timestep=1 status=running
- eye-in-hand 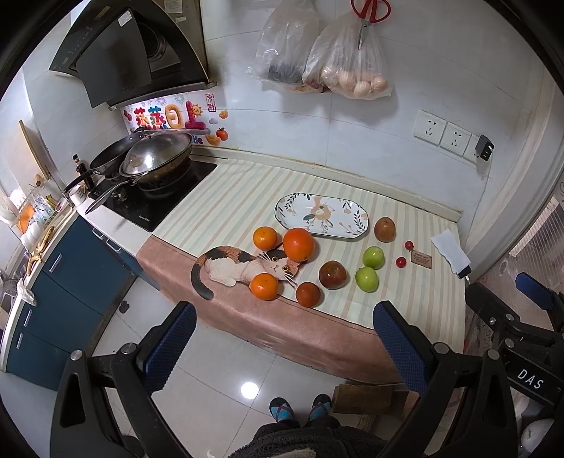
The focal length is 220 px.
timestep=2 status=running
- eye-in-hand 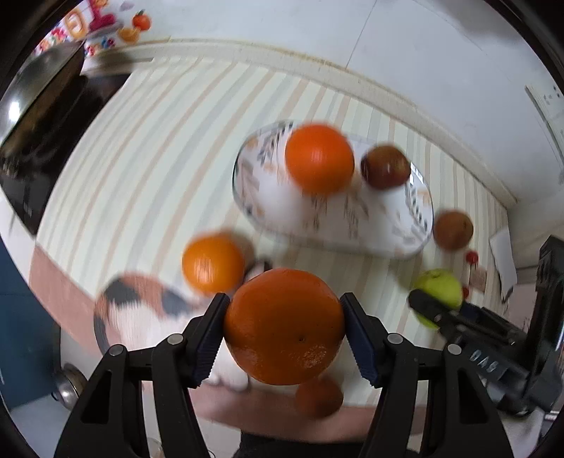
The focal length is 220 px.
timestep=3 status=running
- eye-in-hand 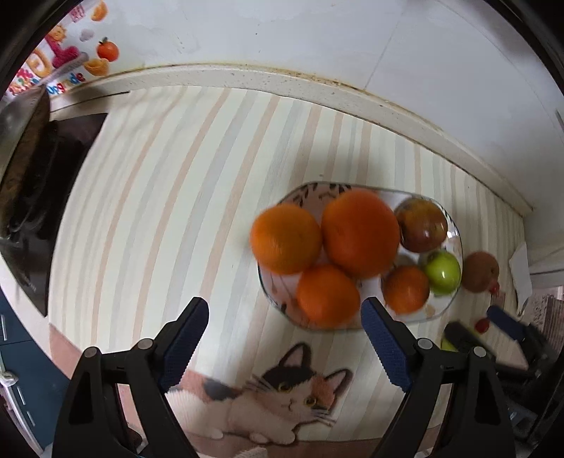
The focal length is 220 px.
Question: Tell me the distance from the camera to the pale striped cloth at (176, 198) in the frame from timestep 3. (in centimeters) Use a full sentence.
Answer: The pale striped cloth at (176, 198) in the frame from timestep 3 lies at roughly 24.2 cm from the camera.

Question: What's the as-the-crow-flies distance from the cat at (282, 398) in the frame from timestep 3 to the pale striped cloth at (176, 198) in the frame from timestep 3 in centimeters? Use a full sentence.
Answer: The estimated distance from the pale striped cloth at (176, 198) in the frame from timestep 3 to the cat at (282, 398) in the frame from timestep 3 is 27.8 cm.

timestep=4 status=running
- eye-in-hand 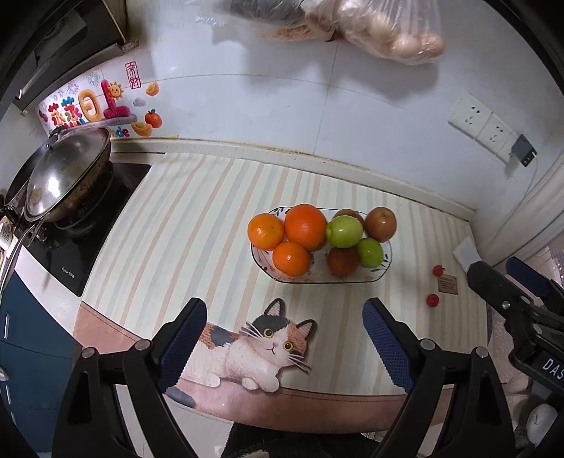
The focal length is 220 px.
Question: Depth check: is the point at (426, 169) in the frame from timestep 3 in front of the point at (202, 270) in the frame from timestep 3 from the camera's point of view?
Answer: no

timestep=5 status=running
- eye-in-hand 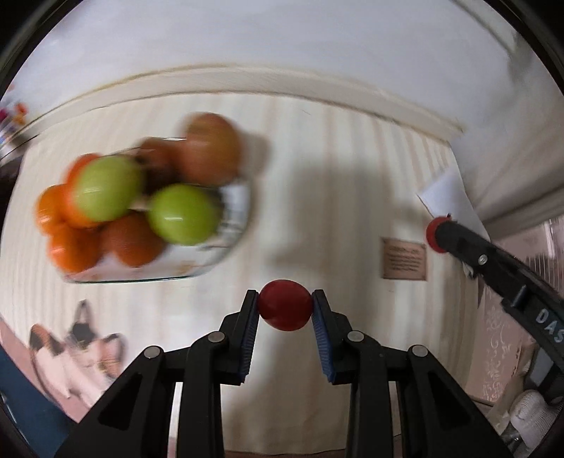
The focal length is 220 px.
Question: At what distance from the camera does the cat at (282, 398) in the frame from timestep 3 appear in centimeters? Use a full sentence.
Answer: Seen from the camera, the cat at (282, 398) in the frame from timestep 3 lies at a depth of 20.9 cm.

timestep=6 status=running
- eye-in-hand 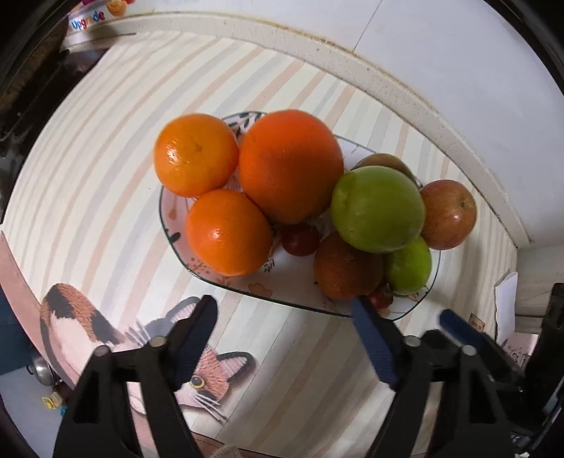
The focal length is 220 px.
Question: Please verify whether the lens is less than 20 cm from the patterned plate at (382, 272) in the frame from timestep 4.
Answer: no

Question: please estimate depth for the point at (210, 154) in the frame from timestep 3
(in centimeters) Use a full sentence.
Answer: The point at (210, 154) in the frame from timestep 3 sits 25.5 cm from the camera.

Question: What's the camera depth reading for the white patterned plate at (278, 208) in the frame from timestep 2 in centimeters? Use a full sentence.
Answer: Measured from the camera, the white patterned plate at (278, 208) in the frame from timestep 2 is 25.2 cm away.

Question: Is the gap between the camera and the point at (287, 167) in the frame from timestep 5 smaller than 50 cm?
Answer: yes

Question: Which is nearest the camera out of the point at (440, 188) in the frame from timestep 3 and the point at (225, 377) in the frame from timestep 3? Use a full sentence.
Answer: Comparing how far the point at (440, 188) in the frame from timestep 3 and the point at (225, 377) in the frame from timestep 3 are from the camera, the nearer is the point at (225, 377) in the frame from timestep 3.

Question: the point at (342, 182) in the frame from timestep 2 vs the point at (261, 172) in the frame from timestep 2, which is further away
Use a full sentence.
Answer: Seen from the camera, of the point at (342, 182) in the frame from timestep 2 and the point at (261, 172) in the frame from timestep 2 the further one is the point at (261, 172) in the frame from timestep 2.

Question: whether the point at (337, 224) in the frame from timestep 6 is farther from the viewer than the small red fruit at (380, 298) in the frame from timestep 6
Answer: no

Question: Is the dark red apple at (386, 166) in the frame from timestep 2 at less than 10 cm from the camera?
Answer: no

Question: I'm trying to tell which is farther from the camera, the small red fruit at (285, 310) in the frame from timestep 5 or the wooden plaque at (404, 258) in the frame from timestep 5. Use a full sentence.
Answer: Out of the small red fruit at (285, 310) in the frame from timestep 5 and the wooden plaque at (404, 258) in the frame from timestep 5, the one further from the camera is the wooden plaque.

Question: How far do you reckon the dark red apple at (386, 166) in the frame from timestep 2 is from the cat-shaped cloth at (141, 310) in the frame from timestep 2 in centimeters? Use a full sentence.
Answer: The vector from the dark red apple at (386, 166) in the frame from timestep 2 to the cat-shaped cloth at (141, 310) in the frame from timestep 2 has a length of 34.5 cm.

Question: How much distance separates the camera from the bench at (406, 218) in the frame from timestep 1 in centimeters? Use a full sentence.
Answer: As far as I can tell, the bench at (406, 218) in the frame from timestep 1 is 64.2 cm from the camera.

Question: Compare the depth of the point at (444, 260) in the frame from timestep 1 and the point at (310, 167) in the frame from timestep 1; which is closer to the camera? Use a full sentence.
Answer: The nearer to the camera, of the point at (444, 260) in the frame from timestep 1 and the point at (310, 167) in the frame from timestep 1, is the point at (444, 260) in the frame from timestep 1.

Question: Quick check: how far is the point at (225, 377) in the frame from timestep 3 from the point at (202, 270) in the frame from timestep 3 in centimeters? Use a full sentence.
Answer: The distance separating the point at (225, 377) in the frame from timestep 3 and the point at (202, 270) in the frame from timestep 3 is roughly 13.1 cm.

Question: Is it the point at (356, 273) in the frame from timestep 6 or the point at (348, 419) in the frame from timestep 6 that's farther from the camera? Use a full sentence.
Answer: Of the point at (356, 273) in the frame from timestep 6 and the point at (348, 419) in the frame from timestep 6, the more distant from the viewpoint is the point at (348, 419) in the frame from timestep 6.

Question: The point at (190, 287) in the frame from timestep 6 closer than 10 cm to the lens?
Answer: no

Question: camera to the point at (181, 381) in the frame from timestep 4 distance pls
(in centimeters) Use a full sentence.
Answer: Along the camera's viewing axis, the point at (181, 381) in the frame from timestep 4 is 27.7 cm out.

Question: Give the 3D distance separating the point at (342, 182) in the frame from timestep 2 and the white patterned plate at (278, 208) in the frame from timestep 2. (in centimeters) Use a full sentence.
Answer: The 3D distance between the point at (342, 182) in the frame from timestep 2 and the white patterned plate at (278, 208) in the frame from timestep 2 comes to 8.0 cm.

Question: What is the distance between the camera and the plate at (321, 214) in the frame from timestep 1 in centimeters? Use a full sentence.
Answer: The plate at (321, 214) in the frame from timestep 1 lies at roughly 64.6 cm from the camera.

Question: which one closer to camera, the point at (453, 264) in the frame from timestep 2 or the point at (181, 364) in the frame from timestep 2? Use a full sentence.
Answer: The nearer to the camera, of the point at (453, 264) in the frame from timestep 2 and the point at (181, 364) in the frame from timestep 2, is the point at (181, 364) in the frame from timestep 2.

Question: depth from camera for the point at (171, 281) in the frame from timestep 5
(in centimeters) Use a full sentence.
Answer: Looking through the camera, the point at (171, 281) in the frame from timestep 5 is about 19.8 cm away.

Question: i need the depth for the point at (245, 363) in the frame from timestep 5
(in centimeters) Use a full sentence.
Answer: Looking through the camera, the point at (245, 363) in the frame from timestep 5 is about 7.2 cm away.

